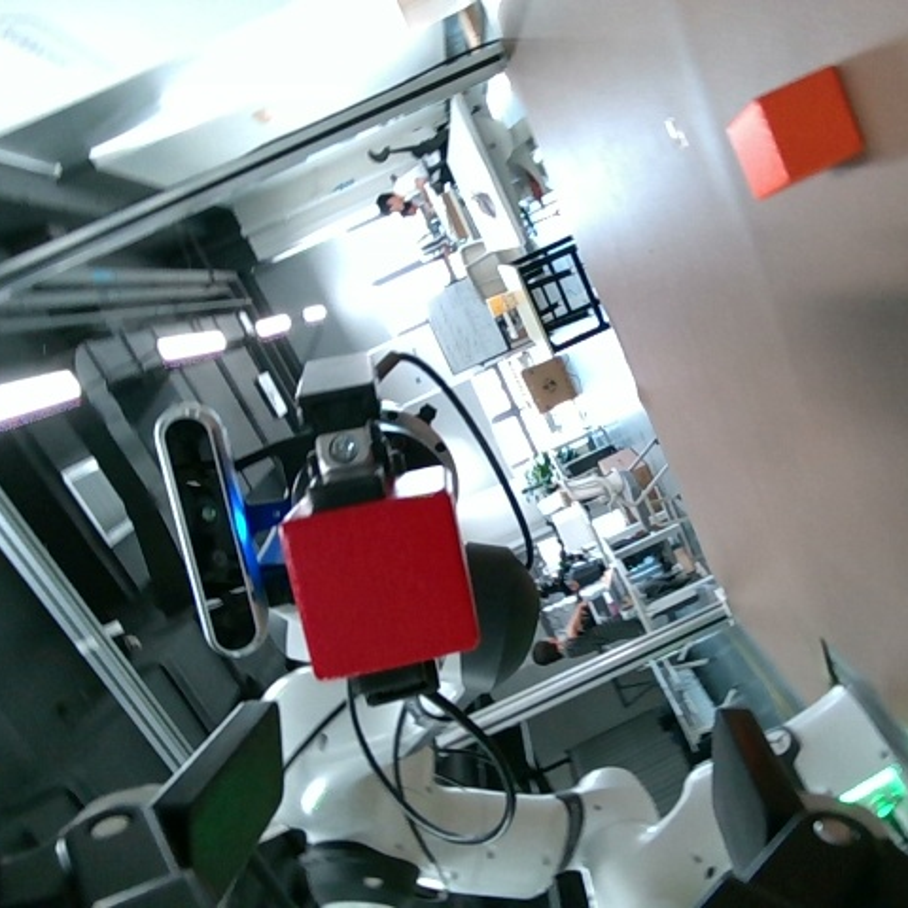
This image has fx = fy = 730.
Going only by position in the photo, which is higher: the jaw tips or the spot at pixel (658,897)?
the jaw tips

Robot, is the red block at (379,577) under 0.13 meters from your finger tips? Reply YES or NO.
YES

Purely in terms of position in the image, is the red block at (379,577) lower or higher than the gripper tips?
higher

